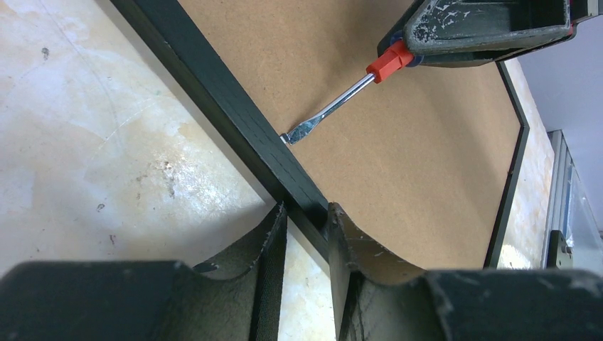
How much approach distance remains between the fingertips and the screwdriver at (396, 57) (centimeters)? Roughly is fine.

~7 centimeters

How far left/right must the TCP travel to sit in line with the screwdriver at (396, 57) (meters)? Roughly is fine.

0.05 meters to the right

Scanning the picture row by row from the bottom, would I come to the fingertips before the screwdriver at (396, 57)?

yes

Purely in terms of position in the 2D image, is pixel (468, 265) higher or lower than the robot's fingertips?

lower

